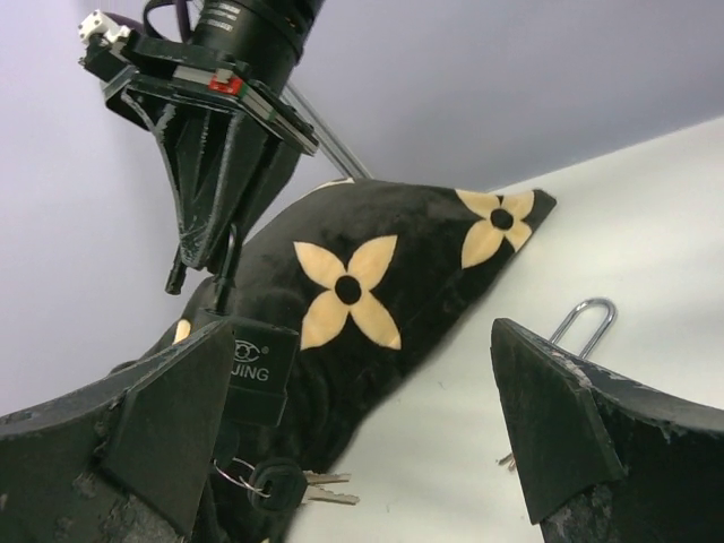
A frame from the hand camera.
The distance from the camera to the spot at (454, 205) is 55.1 cm.
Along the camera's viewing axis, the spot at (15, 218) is 58.8 cm out.
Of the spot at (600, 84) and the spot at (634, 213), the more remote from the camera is the spot at (600, 84).
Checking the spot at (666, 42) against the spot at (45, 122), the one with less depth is the spot at (666, 42).
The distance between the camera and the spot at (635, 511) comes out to 7.0 cm.
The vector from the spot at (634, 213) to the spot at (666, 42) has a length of 22.9 cm.
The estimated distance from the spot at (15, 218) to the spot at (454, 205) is 58.5 cm.
